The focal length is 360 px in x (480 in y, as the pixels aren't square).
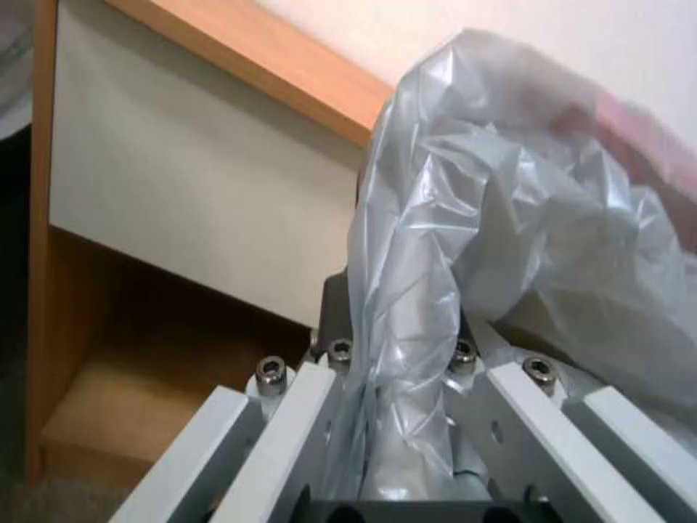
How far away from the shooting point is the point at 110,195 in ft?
0.897

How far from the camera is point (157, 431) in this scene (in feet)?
1.430

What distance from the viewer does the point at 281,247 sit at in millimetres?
307

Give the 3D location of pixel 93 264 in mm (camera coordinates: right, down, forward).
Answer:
(-284, 1, 391)

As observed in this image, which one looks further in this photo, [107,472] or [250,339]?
[250,339]

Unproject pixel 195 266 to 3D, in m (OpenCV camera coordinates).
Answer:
(-0.132, 0.003, 0.305)

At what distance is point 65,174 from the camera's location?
0.265 metres

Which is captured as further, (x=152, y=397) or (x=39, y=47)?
(x=152, y=397)

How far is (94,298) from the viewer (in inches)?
16.56

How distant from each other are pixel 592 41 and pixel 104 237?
729 millimetres

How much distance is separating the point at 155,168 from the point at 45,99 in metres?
0.074

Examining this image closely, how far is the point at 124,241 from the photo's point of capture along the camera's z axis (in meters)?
0.291

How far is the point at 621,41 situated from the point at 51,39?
0.773 m

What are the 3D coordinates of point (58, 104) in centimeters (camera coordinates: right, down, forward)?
(-20.4, -8.3, 24.7)

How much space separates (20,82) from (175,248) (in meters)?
0.172

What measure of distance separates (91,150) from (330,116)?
0.582 feet

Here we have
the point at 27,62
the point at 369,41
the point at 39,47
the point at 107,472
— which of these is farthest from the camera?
the point at 369,41

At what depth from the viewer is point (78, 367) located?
0.430m

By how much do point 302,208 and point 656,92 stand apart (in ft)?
2.349

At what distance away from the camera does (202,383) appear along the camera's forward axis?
50.8cm

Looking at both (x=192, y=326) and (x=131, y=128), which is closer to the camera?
(x=131, y=128)

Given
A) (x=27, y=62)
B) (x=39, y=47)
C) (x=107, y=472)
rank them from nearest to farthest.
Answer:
(x=39, y=47) → (x=27, y=62) → (x=107, y=472)

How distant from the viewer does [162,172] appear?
0.272 meters
